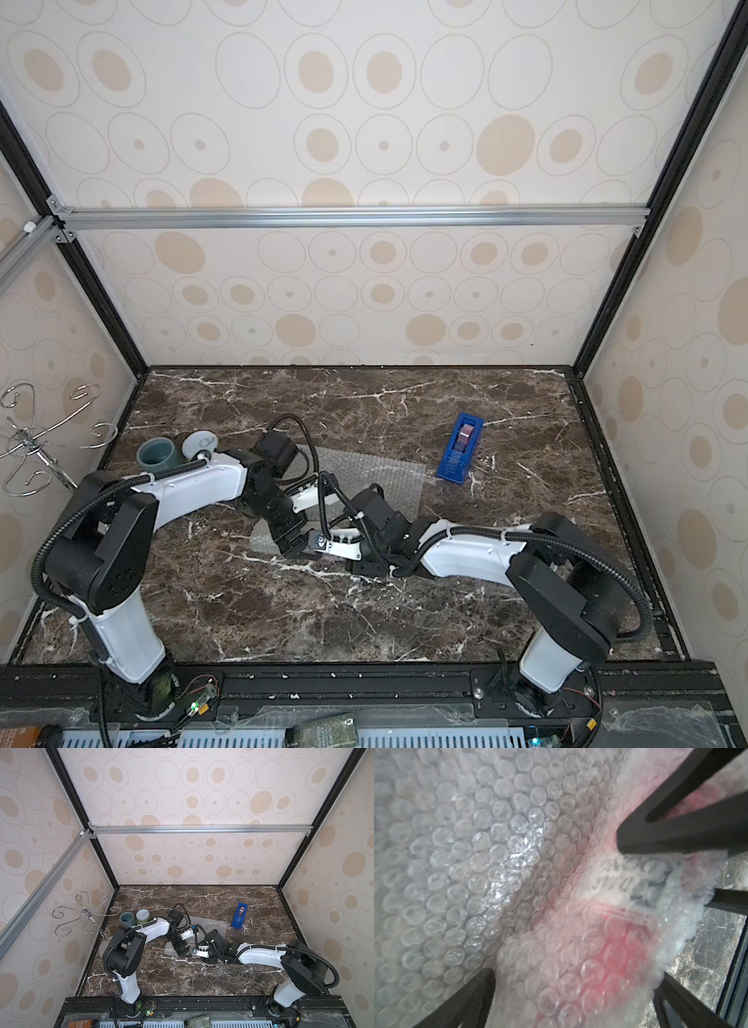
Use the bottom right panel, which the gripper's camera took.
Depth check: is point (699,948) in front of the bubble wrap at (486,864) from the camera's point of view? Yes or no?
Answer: no
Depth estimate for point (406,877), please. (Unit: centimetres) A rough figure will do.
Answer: 9cm
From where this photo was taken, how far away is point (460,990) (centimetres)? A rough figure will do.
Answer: 8cm
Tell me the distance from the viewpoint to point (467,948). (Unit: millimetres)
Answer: 100mm
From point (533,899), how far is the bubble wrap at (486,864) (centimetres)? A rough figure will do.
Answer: 3cm
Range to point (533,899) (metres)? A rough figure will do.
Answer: 0.11m
